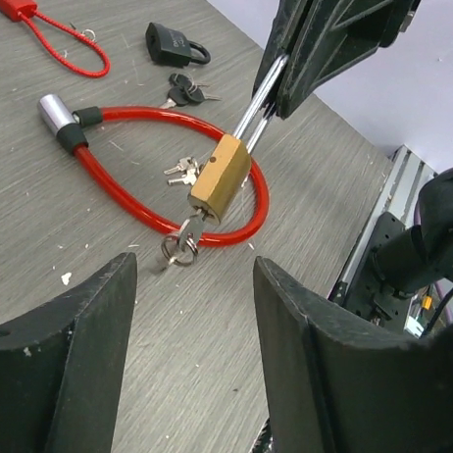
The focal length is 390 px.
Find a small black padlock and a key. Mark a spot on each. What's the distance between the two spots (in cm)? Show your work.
Small black padlock: pixel (170, 48), depth ≈ 48.0 cm
Key: pixel (176, 97), depth ≈ 46.4 cm
Gap in the image plane ≈ 6.8 cm
Depth gap = 48.0 - 46.4 = 1.6 cm
Total distance = √(gap in the image plane² + depth gap²) = √(6.8² + 1.6²) = 7.0 cm
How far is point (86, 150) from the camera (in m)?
0.351
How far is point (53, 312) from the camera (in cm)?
8.8
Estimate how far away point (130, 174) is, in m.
0.378
